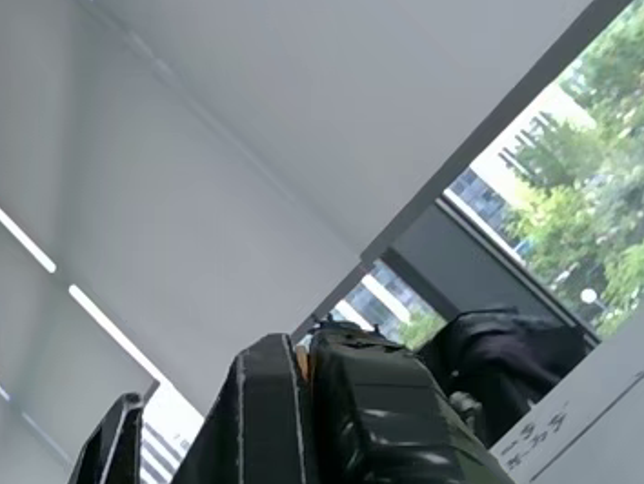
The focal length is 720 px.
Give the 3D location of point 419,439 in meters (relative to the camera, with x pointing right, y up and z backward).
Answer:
(0.009, -0.018, -0.066)

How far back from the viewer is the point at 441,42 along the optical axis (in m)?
1.10

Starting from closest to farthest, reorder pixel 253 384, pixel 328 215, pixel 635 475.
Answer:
1. pixel 253 384
2. pixel 635 475
3. pixel 328 215

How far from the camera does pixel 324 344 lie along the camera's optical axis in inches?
3.32

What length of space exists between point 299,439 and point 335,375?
0.01 m

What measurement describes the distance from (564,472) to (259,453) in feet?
0.61

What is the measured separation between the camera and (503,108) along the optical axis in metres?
1.08

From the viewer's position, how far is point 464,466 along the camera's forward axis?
0.06 metres

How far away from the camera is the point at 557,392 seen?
0.915 feet

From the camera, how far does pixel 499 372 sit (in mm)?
905

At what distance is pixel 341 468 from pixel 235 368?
0.073 ft

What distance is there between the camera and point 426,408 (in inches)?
2.78

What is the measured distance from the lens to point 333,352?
0.265 ft

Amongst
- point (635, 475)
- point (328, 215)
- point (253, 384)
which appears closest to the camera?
point (253, 384)

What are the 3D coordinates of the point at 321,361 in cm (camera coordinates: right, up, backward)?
(0.0, -1.4, -8.2)

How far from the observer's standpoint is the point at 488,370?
905mm

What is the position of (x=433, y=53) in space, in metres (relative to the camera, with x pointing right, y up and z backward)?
(0.161, 0.277, -1.111)

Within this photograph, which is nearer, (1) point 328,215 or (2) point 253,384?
(2) point 253,384

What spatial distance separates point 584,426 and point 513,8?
86.9 centimetres

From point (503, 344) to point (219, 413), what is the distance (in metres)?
0.89

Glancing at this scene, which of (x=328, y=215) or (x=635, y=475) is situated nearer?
(x=635, y=475)

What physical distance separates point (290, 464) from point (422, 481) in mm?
12
